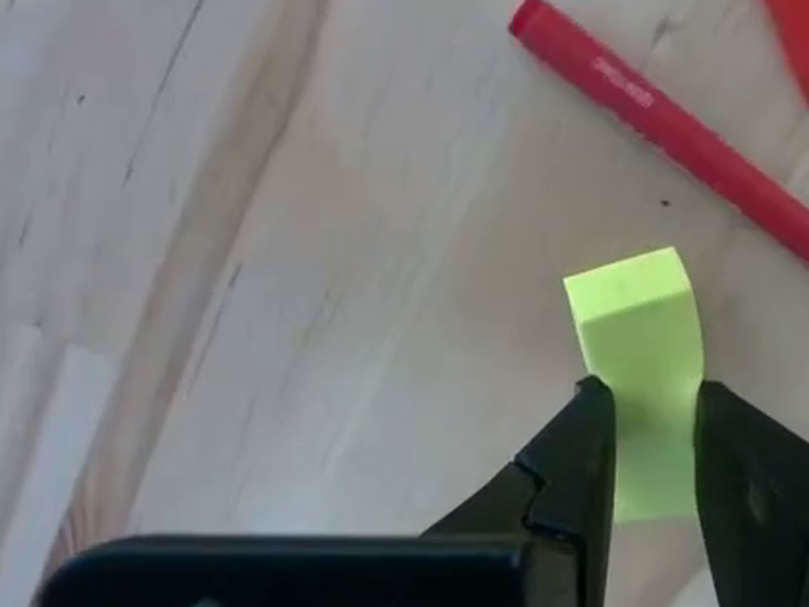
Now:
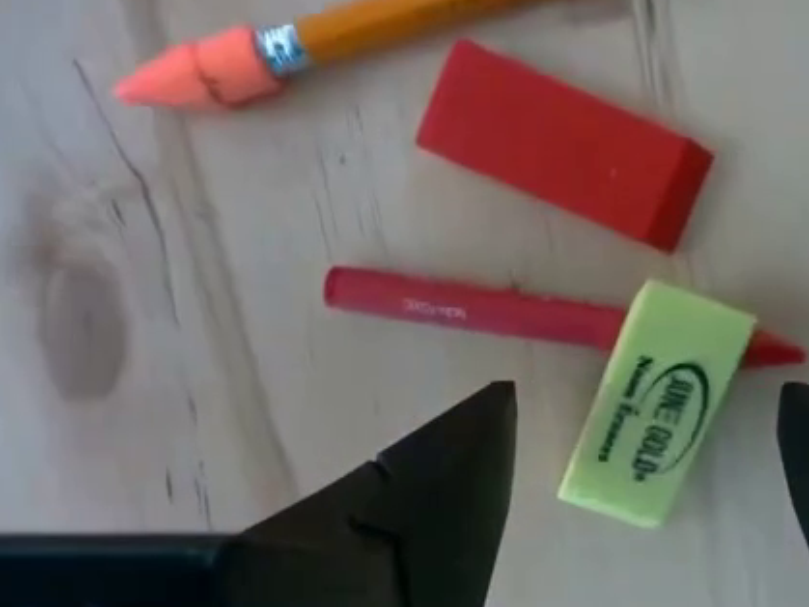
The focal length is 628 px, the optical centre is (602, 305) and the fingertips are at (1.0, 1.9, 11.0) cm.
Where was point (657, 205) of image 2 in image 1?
out of view
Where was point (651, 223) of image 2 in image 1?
out of view
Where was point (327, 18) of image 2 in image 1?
out of view
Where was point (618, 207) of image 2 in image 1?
[808, 29]
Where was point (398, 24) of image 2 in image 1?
out of view
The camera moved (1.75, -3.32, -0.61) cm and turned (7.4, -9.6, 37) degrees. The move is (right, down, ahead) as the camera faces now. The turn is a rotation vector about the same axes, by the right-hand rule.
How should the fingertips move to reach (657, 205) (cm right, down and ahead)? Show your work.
In image 1: out of view, so can't triangulate
Estimated depth ≈ 11.2 cm
Right of the camera = (x - centre x) × depth / focal length = (657 - 602) × 11.2 / 628 = 1.0 cm
Down from the camera = (y - centre y) × depth / focal length = (205 - 305) × 11.2 / 628 = -1.8 cm
From the fingertips = (right, down, depth) - fingertips = (1.0, -1.8, 11.2) - (1.0, 1.9, 11.0) = (0.0, -3.7, 0.2) cm
Between the fingers? no
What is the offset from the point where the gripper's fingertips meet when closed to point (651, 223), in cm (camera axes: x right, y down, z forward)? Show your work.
In image 1: out of view, so can't triangulate
Estimated depth ≈ 11.3 cm
Right of the camera = (x - centre x) × depth / focal length = (651 - 602) × 11.3 / 628 = 0.9 cm
Down from the camera = (y - centre y) × depth / focal length = (223 - 305) × 11.3 / 628 = -1.5 cm
From the fingertips = (right, down, depth) - fingertips = (0.9, -1.5, 11.3) - (1.0, 1.9, 11.0) = (-0.1, -3.4, 0.3) cm
Between the fingers? no
